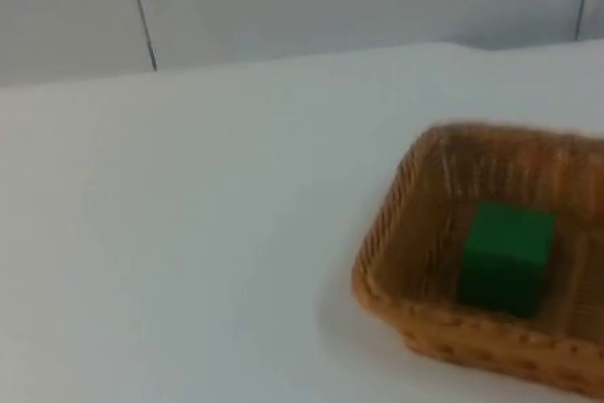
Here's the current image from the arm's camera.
[request] Does the green cube at (506, 257) have a width larger than 6.4 cm? Format: JSON
[reply] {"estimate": false}
[request] How far back from the lens is the basket at (506, 359) in centimeters? Format: JSON
[reply] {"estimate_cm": 47.5}
[request] Give the 3D distance separating the green cube at (506, 257) and the basket at (506, 359). (Unit: centimeters) Format: JSON
[reply] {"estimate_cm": 6.0}
